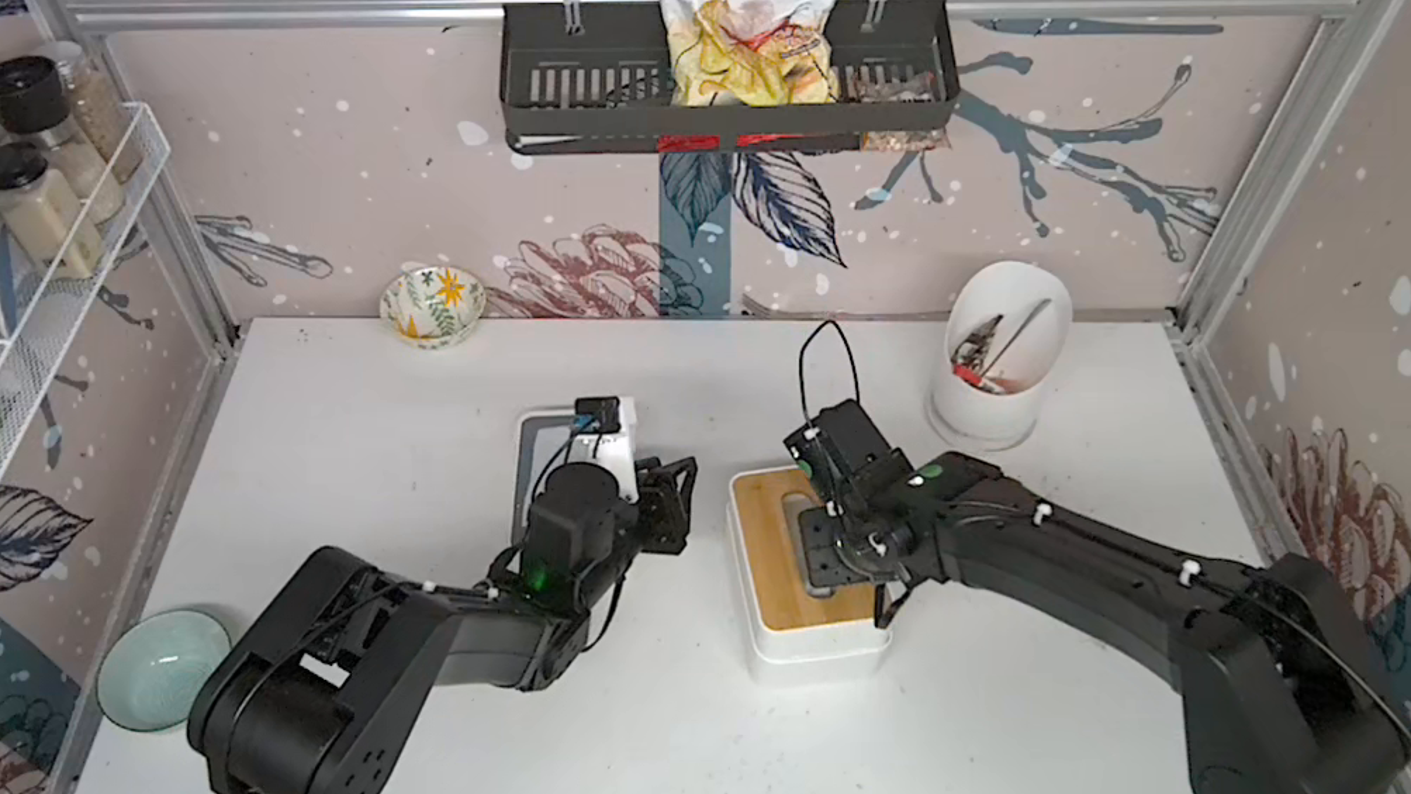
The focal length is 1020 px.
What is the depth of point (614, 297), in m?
1.251
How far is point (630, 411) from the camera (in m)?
0.868
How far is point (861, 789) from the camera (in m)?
0.877
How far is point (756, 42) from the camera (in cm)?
87.0
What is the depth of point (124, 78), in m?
1.006
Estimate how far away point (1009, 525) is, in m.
0.614
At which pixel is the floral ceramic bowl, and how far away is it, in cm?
(429, 306), 122.3 cm
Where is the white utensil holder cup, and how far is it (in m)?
(1009, 330), 1.057 m
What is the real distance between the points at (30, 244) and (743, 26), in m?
0.595
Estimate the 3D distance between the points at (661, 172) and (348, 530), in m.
0.513
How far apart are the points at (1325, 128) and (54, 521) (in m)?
1.301
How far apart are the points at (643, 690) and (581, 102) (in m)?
0.541
